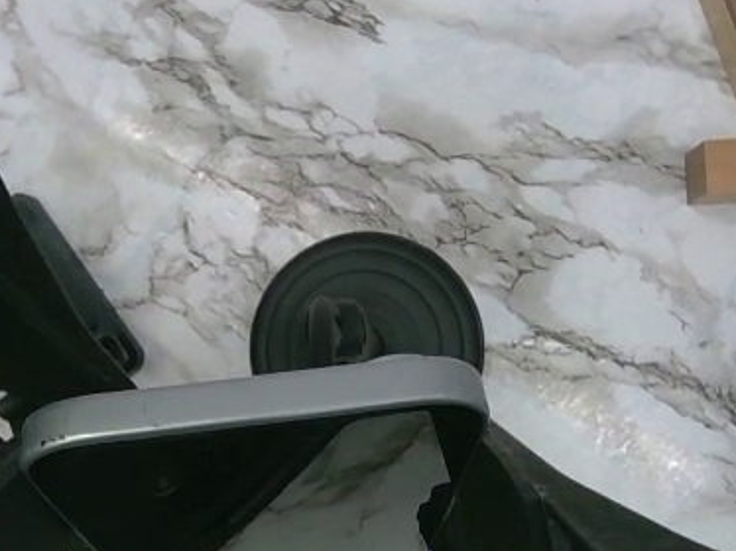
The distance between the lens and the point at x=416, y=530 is 6.1 inches.
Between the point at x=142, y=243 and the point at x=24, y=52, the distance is 5.0 inches.
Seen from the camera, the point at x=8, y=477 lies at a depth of 4.1 inches.
